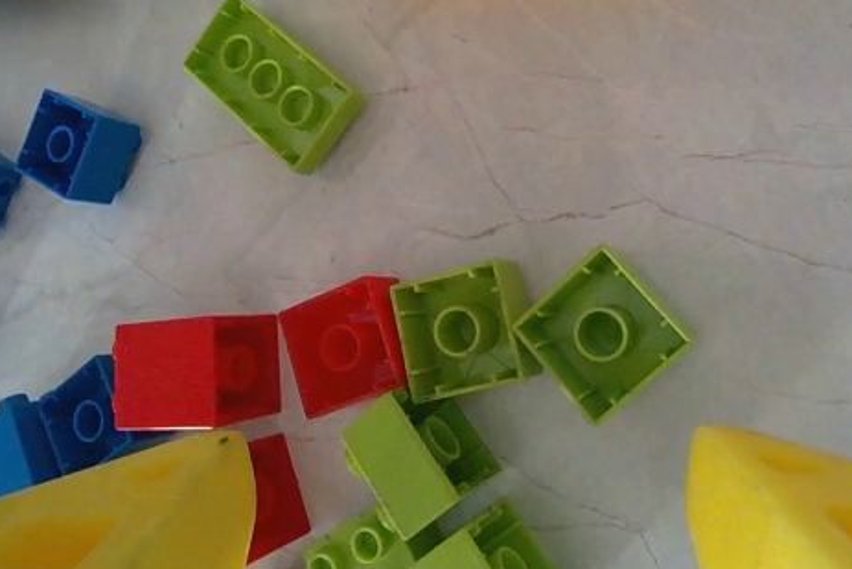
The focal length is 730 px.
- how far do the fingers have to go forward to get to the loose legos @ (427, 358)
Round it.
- 4 in
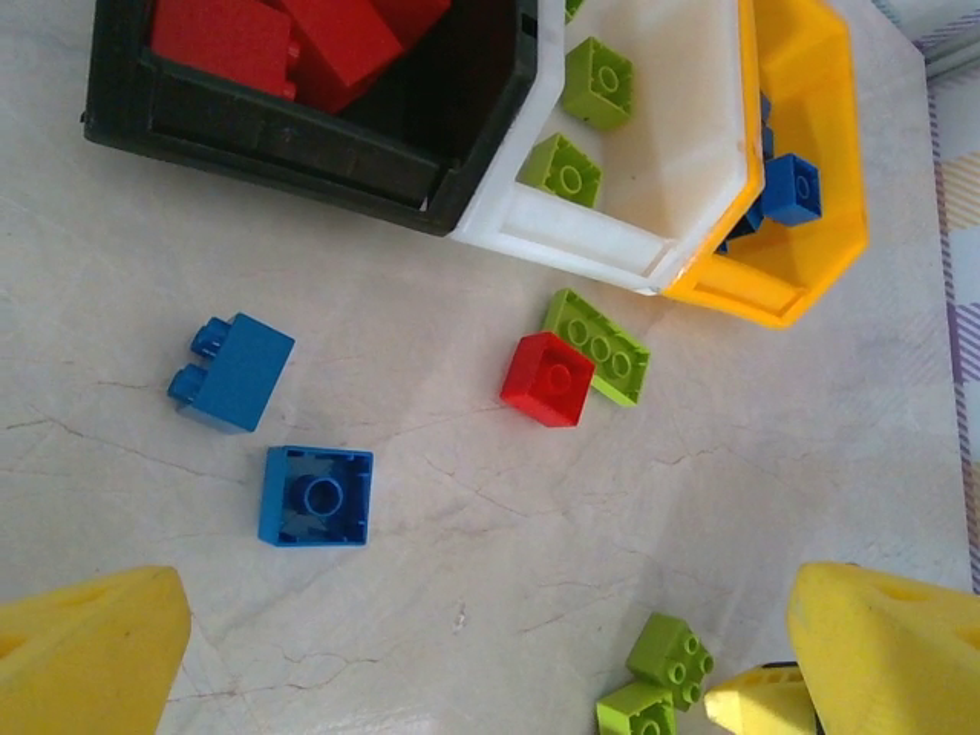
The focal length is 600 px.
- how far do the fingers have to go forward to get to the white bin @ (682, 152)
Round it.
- 9 in
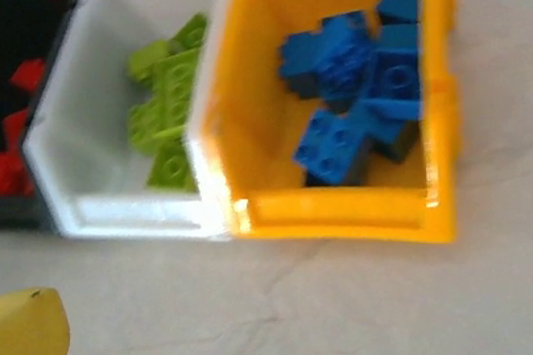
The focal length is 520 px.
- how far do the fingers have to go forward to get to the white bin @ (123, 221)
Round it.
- 7 in
